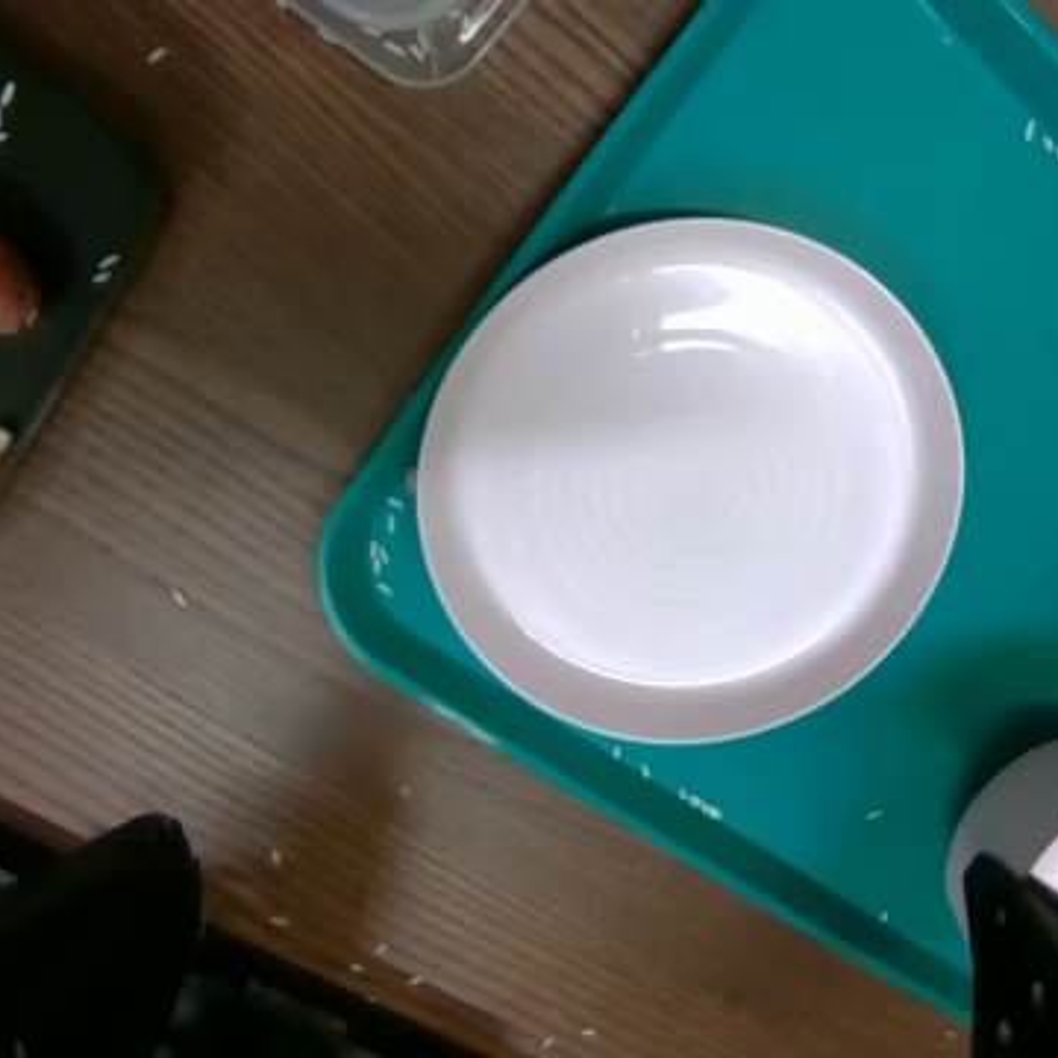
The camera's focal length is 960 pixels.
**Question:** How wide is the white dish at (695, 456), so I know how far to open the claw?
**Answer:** 191 mm

